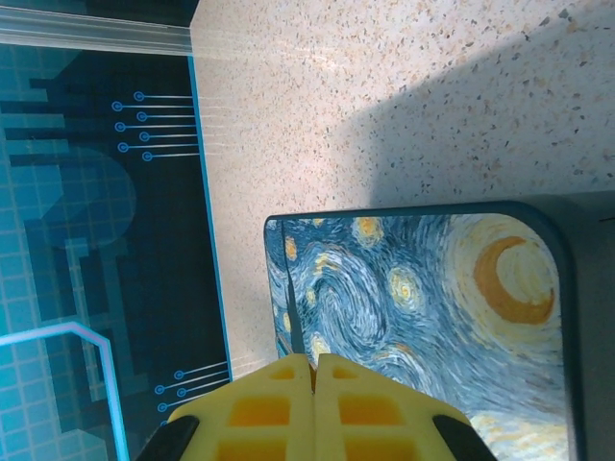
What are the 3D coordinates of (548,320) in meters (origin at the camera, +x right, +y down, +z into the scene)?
(0.050, 0.018, 0.077)

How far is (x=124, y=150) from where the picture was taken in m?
0.682

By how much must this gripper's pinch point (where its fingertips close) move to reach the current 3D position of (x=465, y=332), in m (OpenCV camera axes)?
(0.039, -0.009, 0.005)

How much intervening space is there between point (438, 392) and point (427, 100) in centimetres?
14.7

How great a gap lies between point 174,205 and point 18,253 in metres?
0.262

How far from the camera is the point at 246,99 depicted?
0.441 m

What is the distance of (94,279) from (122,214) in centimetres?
12.6

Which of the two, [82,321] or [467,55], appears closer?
[467,55]

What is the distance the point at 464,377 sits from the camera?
10.0 cm

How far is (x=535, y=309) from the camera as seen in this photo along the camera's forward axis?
79 mm

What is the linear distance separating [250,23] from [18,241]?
0.528m

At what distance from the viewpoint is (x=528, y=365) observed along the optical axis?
0.083 meters

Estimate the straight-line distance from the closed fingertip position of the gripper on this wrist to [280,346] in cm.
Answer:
13.8

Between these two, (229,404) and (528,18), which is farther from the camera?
(528,18)

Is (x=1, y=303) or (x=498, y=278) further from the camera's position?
(x=1, y=303)

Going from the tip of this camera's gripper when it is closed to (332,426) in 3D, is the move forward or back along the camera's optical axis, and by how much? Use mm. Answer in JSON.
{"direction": "back", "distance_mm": 33}

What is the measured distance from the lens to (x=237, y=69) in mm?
455

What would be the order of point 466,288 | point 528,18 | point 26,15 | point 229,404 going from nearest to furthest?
point 229,404, point 466,288, point 528,18, point 26,15

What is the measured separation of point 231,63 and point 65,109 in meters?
0.358

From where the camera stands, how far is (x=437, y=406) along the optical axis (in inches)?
2.58

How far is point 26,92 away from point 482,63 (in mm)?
720

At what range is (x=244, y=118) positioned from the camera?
453mm

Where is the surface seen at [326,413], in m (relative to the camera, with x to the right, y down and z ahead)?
(0.003, 0.030, 0.064)

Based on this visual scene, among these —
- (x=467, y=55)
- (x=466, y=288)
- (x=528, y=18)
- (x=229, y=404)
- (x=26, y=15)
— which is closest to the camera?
(x=229, y=404)

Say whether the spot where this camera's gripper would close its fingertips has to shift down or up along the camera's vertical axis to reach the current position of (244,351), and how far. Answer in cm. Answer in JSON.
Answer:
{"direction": "down", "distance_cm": 15.3}

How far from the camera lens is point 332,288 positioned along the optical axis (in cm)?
15.8

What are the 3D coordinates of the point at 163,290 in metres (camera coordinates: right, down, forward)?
(-0.279, 0.108, 0.721)
